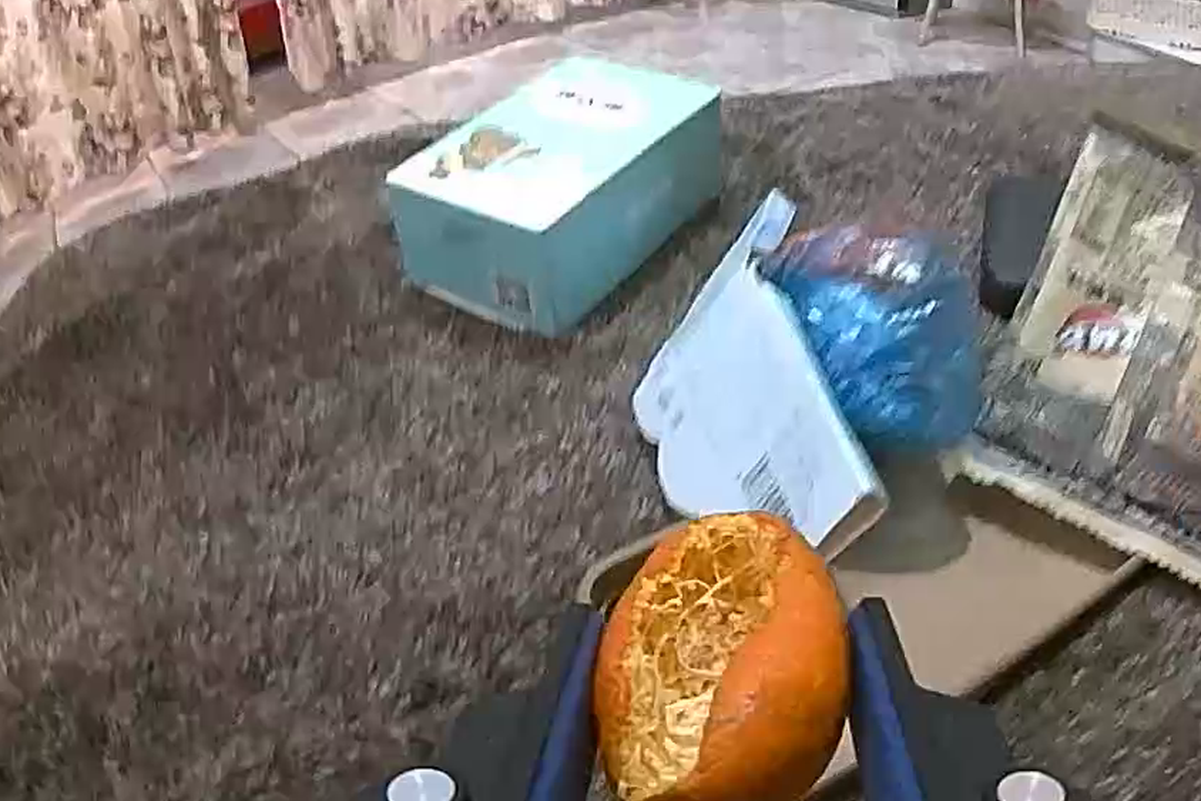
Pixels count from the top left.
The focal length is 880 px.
Operator: Going by the picture, should the blue plastic wrapper at (884, 305) be shifted left or right to make it less off-centre?
a: right
b: left
Robot: b: left
Operator: Using clock directions with 12 straight ahead, is the blue plastic wrapper at (884, 305) nearer 3 o'clock or 9 o'clock for someone in front of the camera facing it?
a: 9 o'clock
b: 3 o'clock
Robot: a: 9 o'clock
